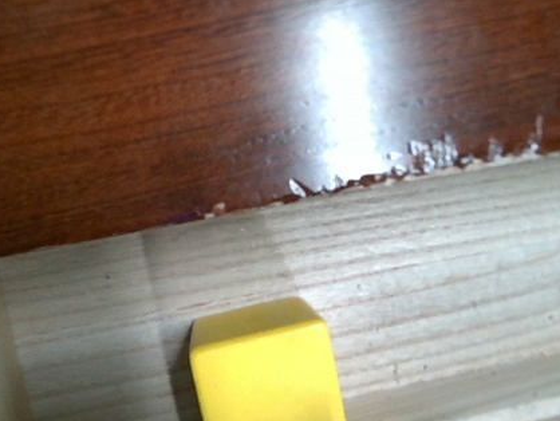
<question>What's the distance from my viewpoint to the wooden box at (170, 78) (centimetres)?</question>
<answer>13.1</answer>
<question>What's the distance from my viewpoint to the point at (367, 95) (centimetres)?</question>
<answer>13.7</answer>
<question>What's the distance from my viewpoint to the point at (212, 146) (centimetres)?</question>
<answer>13.2</answer>
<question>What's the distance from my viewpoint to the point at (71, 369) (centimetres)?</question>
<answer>21.4</answer>
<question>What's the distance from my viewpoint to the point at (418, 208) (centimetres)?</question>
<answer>23.4</answer>
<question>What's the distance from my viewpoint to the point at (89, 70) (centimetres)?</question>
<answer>12.9</answer>
